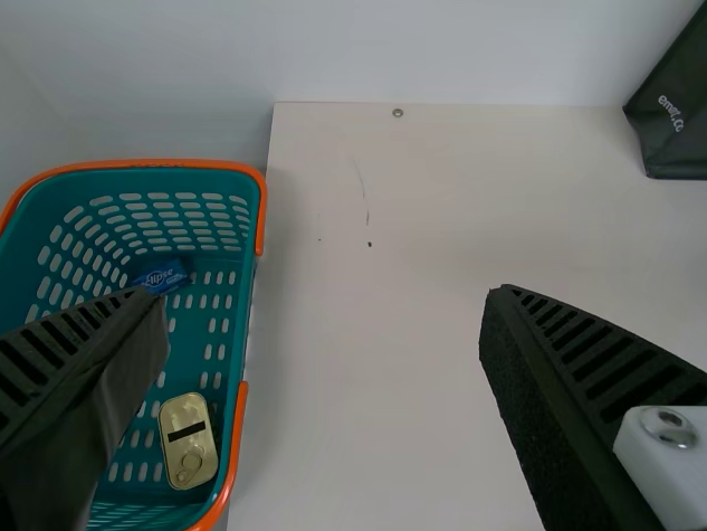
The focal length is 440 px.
Q: how far away is the gold tin seen at (190,441) from the camera in this shot
Give it in cm.
A: 48.9
Q: how far away is point (641,149) from the camera in this shot
Give it in cm.
A: 60.3
Q: Which is nearer to us in this shot, point (394,403) or the basket seen at (209,333)?
A: point (394,403)
Q: Need depth of point (487,160) from the camera. Give it in cm.
A: 56.9
Q: Camera distance of point (559,169), in cm?
A: 56.8
Q: Verify: point (680,38) has smaller depth from the camera than point (526,489). Return a boolean.
A: False
Q: What's the range from the camera to point (9,105), in cm?
A: 53.5
